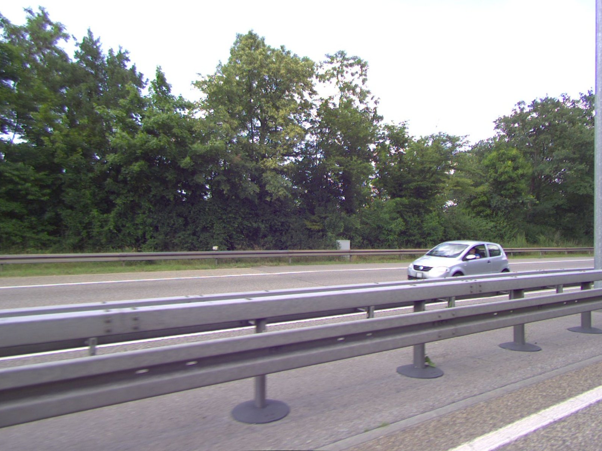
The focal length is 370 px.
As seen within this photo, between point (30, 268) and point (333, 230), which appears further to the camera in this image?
point (333, 230)

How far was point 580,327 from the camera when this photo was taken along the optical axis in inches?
248

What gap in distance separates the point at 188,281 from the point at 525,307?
10.1 meters

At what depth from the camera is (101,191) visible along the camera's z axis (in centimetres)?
1716

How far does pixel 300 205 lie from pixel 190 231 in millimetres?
12353

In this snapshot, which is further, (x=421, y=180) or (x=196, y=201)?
(x=421, y=180)

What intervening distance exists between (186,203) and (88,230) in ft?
15.4

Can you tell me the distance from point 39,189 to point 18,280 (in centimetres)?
609

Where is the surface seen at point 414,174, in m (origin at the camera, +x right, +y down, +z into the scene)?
(9.20, -3.96, 30.59)

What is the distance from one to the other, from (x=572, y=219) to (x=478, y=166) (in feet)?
48.5

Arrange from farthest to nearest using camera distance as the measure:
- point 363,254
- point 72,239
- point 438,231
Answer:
1. point 438,231
2. point 363,254
3. point 72,239

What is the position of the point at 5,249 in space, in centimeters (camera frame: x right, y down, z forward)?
(-1278, 99, 1558)

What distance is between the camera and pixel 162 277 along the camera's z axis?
13.2m

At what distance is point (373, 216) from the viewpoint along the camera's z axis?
26396mm

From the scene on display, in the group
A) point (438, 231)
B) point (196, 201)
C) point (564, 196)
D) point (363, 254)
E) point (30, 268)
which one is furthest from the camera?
point (564, 196)

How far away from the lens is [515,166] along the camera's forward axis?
3563 cm

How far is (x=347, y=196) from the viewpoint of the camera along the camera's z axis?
86.7 feet

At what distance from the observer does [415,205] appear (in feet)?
96.3

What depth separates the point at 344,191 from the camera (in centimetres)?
2563

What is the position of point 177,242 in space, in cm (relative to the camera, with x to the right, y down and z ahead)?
(-640, 82, 1883)

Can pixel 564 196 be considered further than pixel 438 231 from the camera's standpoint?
Yes

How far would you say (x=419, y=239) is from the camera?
2864 centimetres

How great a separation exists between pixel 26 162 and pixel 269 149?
38.9ft
